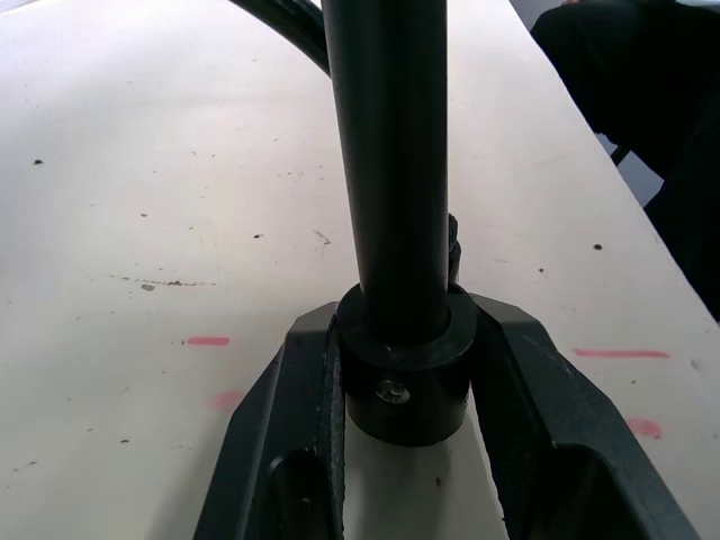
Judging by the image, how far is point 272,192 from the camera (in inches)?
6.35

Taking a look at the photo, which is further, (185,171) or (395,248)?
(185,171)

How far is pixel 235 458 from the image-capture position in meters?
0.060

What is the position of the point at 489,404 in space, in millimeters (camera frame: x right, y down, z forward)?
(22, 24, 78)

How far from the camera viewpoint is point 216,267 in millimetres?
136

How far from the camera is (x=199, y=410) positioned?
0.334ft

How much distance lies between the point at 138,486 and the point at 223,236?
0.256 feet

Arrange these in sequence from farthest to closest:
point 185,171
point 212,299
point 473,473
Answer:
point 185,171 → point 212,299 → point 473,473

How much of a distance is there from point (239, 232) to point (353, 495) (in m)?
0.090

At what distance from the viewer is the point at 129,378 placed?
0.108m

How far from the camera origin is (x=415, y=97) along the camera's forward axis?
0.061 metres

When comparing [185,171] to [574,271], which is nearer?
[574,271]

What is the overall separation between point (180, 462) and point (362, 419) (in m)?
0.041

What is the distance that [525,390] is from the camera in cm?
6.4

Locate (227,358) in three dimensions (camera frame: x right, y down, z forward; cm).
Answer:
(-3.4, 2.3, 11.2)

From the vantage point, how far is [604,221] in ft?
0.485

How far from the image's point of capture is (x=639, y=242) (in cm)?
14.0

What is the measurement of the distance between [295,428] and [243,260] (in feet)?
0.279

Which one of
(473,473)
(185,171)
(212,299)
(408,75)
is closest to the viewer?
(408,75)

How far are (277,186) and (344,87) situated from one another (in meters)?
0.107

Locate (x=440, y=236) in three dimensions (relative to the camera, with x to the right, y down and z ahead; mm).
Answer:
(13, -5, 72)

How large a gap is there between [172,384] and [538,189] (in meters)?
0.135

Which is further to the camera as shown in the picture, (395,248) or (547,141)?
(547,141)
